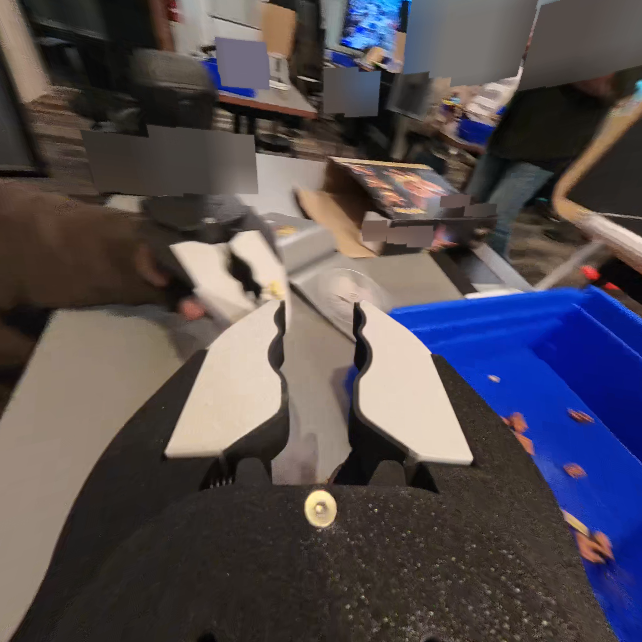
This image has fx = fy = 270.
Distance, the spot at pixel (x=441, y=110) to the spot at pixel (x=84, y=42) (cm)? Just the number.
240.7
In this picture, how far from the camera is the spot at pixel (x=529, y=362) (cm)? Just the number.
34.7
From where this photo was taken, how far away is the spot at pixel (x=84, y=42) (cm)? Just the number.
165.8
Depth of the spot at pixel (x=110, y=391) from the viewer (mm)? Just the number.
248
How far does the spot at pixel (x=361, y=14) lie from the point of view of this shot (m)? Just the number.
4.389
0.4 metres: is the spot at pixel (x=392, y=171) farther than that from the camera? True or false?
True.
